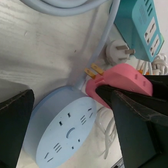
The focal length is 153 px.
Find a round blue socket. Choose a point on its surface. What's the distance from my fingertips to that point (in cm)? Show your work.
Where the fingertips would meet: at (71, 93), depth ≈ 14.9 cm
Round blue socket: at (62, 135), depth ≈ 17.1 cm
Ahead = object depth − fingertip depth = 17.1 − 14.9 = 2.2 cm
Right of the fingertips ≈ -1.1 cm
Down from the fingertips ≈ 5.0 cm
Distance = √(ahead² + right² + down²) = √(2.2² + (-1.1)² + 5.0²) = 5.6 cm
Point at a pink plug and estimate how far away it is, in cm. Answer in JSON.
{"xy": [120, 81], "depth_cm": 14.8}
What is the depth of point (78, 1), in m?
0.147
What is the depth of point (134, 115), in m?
0.088
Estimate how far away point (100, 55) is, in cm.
21.9
